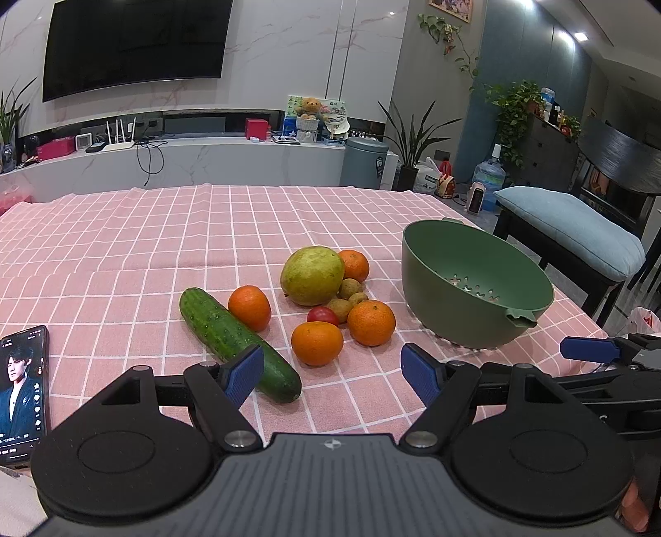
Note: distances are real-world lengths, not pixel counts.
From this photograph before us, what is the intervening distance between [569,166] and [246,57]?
3188mm

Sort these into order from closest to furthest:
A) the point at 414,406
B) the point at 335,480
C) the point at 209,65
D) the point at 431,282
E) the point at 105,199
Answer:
the point at 335,480, the point at 414,406, the point at 431,282, the point at 105,199, the point at 209,65

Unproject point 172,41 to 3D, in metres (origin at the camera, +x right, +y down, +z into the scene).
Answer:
(-0.900, -1.313, 1.187)

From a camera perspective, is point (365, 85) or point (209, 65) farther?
point (365, 85)

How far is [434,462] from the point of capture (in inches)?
2.05

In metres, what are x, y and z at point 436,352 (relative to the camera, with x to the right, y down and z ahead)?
(0.107, 0.079, 0.298)

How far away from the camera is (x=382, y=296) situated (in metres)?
0.368

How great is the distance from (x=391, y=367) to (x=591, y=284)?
61.7 cm

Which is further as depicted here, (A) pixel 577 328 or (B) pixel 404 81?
(B) pixel 404 81

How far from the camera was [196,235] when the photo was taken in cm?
42.4

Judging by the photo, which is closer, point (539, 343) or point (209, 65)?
point (539, 343)

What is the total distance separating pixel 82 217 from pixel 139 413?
0.570 metres

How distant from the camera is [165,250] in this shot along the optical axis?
1.234 feet

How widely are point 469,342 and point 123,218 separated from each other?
0.559m

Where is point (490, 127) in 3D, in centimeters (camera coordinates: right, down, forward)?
(140.1, -131.0, 225.2)

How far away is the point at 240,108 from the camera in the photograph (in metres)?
1.660

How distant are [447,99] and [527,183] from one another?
110.5cm

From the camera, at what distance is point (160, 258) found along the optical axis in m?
0.359

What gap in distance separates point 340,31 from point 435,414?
217.8 centimetres

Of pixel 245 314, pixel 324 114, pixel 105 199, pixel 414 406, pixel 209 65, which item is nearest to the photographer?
pixel 414 406

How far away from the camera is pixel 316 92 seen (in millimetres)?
1754

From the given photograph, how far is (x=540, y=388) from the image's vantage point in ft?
0.239

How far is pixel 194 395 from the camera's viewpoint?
0.076m
